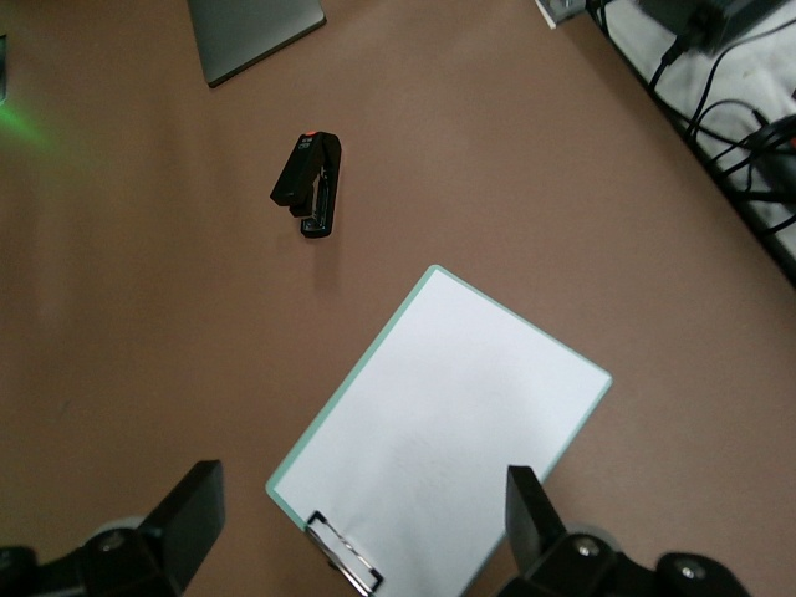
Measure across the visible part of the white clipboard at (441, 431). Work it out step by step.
True span ≈ 30.4 cm
Edges: (341, 570), (523, 319)
Span in the image = √((523 - 341)² + (570 - 319)²) = 310 px
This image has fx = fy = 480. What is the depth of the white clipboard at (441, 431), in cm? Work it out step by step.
Depth = focal length · true span / span in the image = 480 · 30.4 / 310 = 47.1 cm
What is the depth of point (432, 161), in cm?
58.7
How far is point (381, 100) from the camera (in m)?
0.640
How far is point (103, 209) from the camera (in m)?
0.734
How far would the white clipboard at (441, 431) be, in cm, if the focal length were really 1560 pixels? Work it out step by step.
Depth = focal length · true span / span in the image = 1560 · 30.4 / 310 = 153.0 cm
